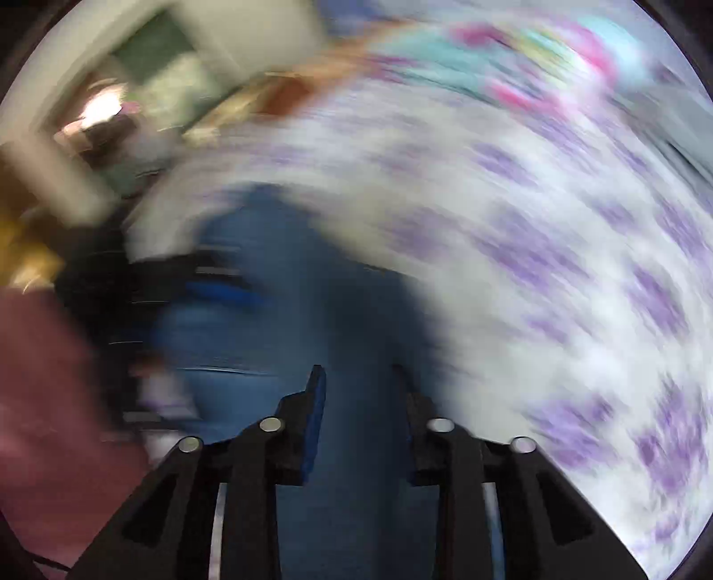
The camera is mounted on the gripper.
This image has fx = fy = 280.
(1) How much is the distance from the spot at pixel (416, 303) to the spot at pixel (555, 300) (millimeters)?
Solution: 91 millimeters
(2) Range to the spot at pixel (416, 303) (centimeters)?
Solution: 17.4 centimeters
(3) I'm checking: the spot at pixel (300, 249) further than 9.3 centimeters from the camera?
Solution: yes
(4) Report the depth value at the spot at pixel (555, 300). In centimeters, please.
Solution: 13.6 centimeters
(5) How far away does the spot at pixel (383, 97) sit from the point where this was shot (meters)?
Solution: 0.345 meters
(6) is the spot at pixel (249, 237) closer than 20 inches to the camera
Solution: yes
